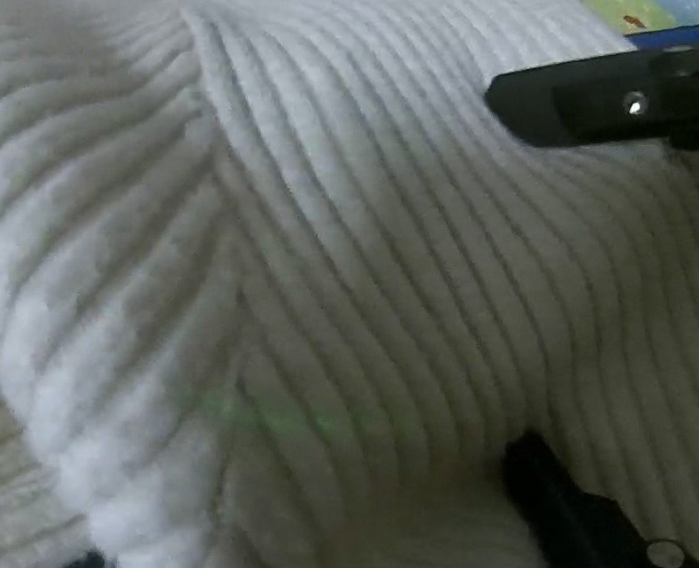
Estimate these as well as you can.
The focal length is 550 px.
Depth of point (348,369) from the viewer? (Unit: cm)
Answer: 7.7 cm
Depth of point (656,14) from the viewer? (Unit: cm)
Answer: 28.4 cm
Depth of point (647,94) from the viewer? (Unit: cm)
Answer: 9.0 cm
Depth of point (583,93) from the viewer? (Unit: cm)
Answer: 10.0 cm
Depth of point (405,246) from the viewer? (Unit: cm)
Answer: 9.0 cm
